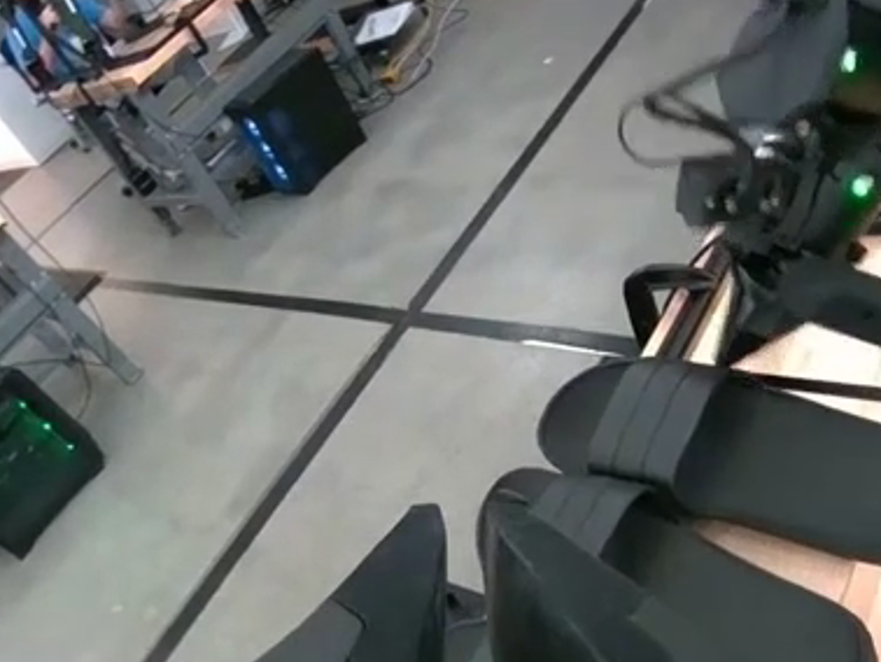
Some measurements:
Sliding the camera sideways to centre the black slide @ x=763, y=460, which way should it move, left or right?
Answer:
right
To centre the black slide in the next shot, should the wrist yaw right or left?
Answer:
right
